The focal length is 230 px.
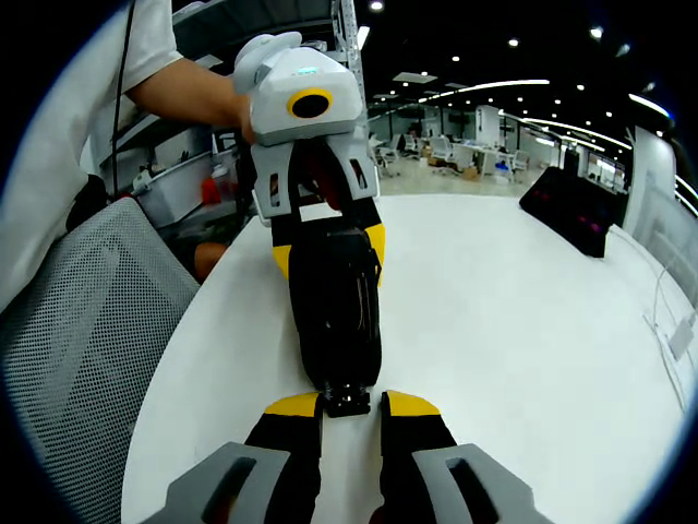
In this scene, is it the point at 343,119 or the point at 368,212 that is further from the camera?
the point at 368,212

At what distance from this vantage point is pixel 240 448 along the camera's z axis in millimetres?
49

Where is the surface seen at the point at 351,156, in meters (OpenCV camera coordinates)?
(-0.001, -0.095, 0.162)

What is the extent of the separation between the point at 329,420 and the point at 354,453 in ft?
0.082

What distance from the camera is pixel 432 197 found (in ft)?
1.471

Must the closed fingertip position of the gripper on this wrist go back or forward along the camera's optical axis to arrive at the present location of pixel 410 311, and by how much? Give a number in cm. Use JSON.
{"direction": "forward", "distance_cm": 5.8}

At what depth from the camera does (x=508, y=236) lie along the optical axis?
0.288m

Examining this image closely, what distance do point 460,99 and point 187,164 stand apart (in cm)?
583.1

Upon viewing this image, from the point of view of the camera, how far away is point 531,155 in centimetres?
353.9

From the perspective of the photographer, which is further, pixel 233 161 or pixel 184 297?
pixel 233 161

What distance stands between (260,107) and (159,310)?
228 mm

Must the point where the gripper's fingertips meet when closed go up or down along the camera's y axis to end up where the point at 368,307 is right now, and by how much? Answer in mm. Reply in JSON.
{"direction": "up", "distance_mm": 48}

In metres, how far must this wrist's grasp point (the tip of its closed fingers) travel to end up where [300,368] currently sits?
0.045

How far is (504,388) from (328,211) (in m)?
0.389

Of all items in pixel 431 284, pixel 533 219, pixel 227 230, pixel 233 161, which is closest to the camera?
pixel 431 284

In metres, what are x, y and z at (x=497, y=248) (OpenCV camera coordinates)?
(0.191, -0.039, 0.260)

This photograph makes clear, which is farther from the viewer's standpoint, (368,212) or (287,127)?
(368,212)

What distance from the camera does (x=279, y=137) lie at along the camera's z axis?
127mm

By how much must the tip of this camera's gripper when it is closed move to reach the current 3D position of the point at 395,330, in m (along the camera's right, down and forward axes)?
(0.028, -0.023, 0.043)

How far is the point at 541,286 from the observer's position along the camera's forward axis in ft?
0.624

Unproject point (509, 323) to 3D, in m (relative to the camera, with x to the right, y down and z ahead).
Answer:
(0.132, 0.038, 0.159)

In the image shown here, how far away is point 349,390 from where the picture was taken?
0.111m

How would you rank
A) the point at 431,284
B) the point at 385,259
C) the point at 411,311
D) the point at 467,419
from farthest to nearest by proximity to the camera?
the point at 385,259 > the point at 431,284 > the point at 411,311 > the point at 467,419

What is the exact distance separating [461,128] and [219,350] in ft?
20.185

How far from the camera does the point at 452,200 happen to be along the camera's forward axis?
427 millimetres

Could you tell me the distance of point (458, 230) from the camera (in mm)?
304

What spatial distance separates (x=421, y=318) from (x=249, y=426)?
14.7cm
